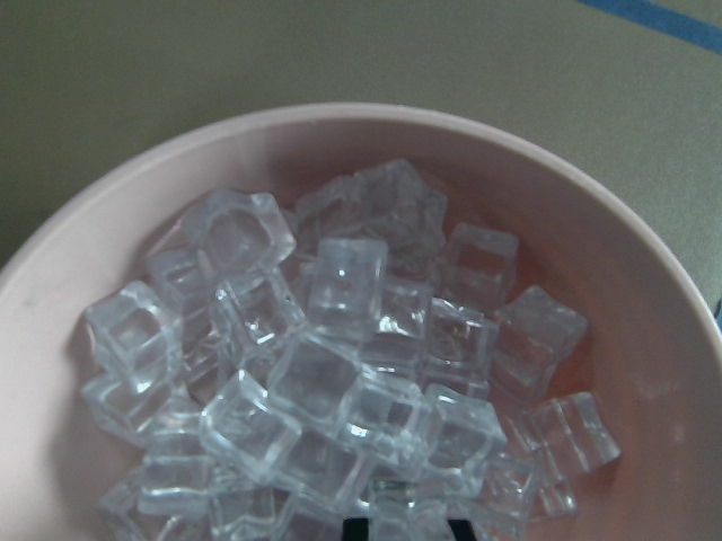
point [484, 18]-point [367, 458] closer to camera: Point [367, 458].
